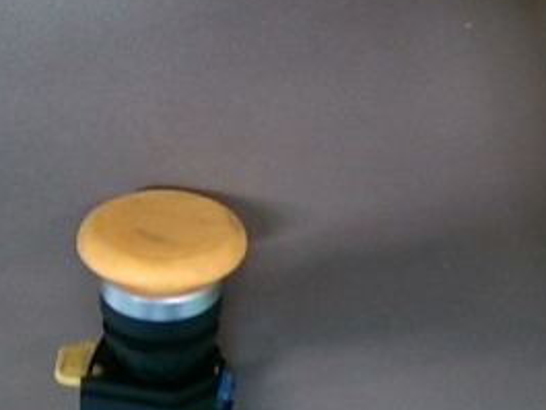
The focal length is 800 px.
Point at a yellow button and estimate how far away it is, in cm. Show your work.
Position in the image: (157, 242)
Edges: (77, 244), (246, 244)
Size in pixels = 246 - 77 = 169 px
True size: about 3.7 cm
Distance from the camera = focal length * true size / size in pixels = 800 * 3.7 / 169 = 17.5 cm
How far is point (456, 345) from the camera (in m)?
0.208
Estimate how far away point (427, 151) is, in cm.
19.0
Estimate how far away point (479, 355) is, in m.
0.208
